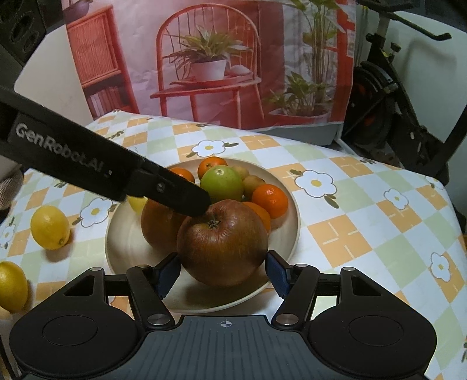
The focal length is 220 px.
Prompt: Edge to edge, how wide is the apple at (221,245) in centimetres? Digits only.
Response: 5.6

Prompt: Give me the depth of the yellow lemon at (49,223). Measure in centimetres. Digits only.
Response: 19.4

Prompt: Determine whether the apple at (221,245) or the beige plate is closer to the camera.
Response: apple

